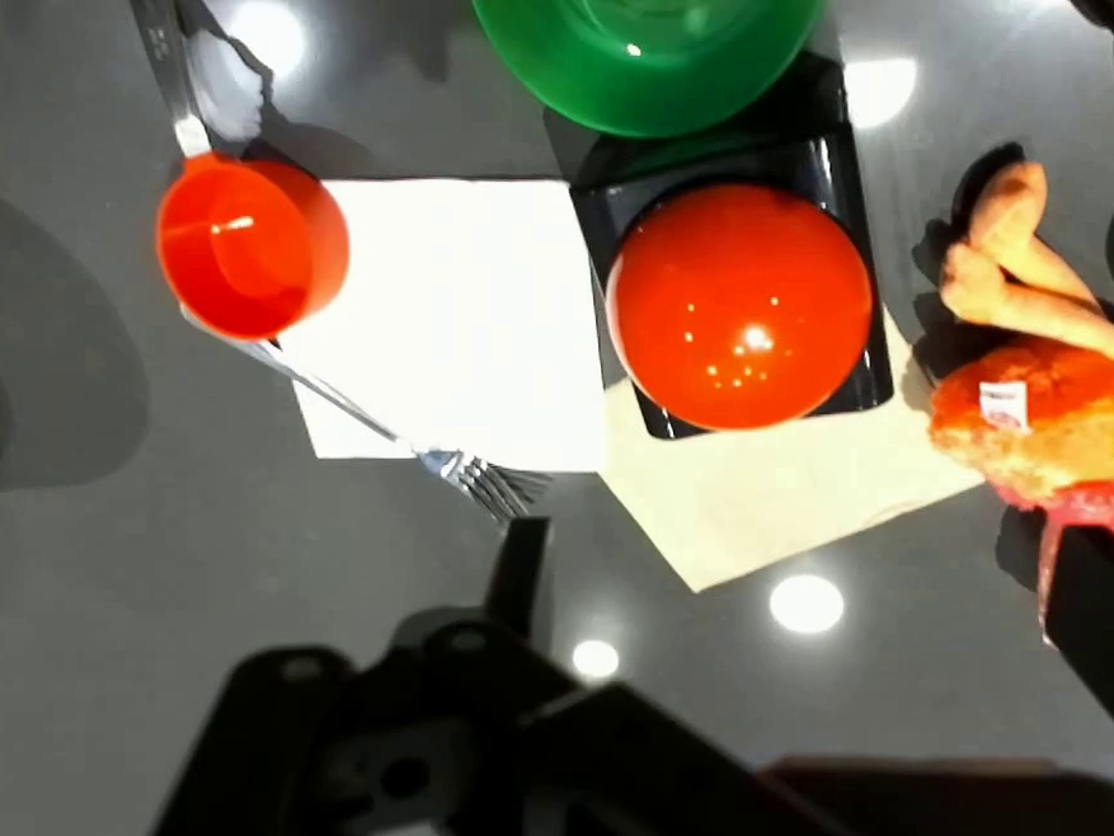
depth at the red measuring cup:
42 cm.
required jaw opening for the orange button:
9 cm.
greater camera distance (the stuffed toy, the fork):
The fork.
the small green bowl camera range:
34 cm.
point-to-point distance the stuffed toy seen at (1072, 419)–the red measuring cup seen at (253, 249):
35 cm.
